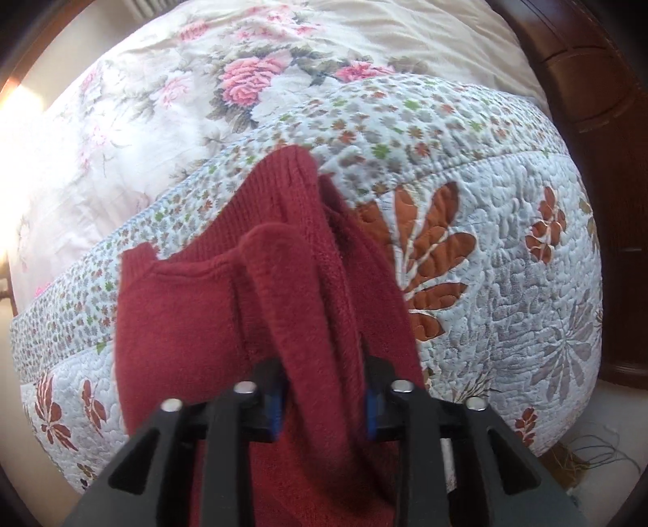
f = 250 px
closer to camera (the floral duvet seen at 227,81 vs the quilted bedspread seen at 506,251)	quilted bedspread
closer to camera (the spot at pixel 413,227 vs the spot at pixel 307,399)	spot at pixel 307,399
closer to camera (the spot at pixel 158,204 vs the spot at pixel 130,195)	spot at pixel 158,204
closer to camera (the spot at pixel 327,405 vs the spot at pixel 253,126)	spot at pixel 327,405
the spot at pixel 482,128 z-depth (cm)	16.6
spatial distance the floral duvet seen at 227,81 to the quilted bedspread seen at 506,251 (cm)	50.8
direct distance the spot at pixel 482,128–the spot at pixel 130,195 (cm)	54.5
